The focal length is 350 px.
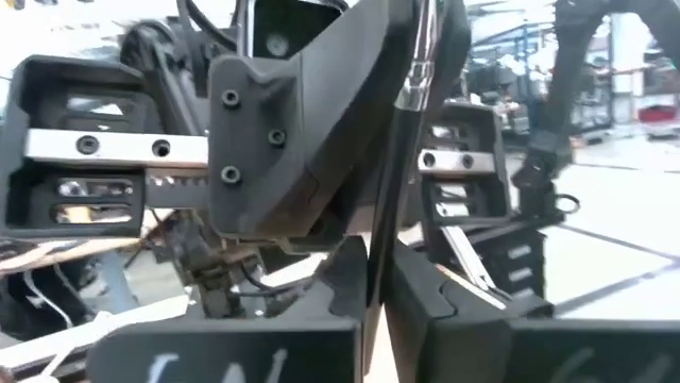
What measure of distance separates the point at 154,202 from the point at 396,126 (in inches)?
3.49

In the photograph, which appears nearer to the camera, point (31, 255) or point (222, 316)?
point (222, 316)

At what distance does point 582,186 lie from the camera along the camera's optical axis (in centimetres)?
334.6

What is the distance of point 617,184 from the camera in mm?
3234

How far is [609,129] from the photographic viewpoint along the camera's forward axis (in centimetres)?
433.5

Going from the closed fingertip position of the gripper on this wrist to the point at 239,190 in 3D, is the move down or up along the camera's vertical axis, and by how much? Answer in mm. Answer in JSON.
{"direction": "up", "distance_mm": 20}

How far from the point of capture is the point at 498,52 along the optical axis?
4.291m

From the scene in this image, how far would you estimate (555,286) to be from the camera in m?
1.863

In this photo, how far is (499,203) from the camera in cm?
15.5

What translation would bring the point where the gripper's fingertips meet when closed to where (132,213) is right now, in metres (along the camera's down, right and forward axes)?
(-0.013, -0.080, 0.004)

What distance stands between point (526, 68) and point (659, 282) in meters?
3.088

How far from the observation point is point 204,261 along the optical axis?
462 mm

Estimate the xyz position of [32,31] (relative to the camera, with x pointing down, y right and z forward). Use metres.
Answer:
(-1.653, -3.148, 3.463)

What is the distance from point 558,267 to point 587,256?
0.751 feet

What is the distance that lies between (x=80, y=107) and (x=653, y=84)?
18.279ft

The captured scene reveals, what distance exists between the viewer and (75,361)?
0.465 meters

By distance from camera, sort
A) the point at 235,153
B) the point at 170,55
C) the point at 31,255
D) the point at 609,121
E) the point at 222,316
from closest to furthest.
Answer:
the point at 235,153 → the point at 170,55 → the point at 222,316 → the point at 31,255 → the point at 609,121

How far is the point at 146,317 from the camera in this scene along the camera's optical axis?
0.567m

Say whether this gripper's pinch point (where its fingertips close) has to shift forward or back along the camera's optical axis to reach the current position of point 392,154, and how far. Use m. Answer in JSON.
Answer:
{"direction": "back", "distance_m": 0.034}

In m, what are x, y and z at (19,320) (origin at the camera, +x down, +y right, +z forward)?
(0.618, -1.585, 1.674)

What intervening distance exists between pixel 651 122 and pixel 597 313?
3.762 m

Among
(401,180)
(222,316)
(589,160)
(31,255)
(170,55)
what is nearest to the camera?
(401,180)

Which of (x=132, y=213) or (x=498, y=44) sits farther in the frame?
(x=498, y=44)

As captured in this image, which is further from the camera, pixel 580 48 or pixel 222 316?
pixel 580 48

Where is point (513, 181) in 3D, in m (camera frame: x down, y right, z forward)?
(-0.026, 0.329, 0.661)

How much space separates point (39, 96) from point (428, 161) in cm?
14.1

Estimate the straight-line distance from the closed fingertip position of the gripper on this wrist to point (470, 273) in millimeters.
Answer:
453
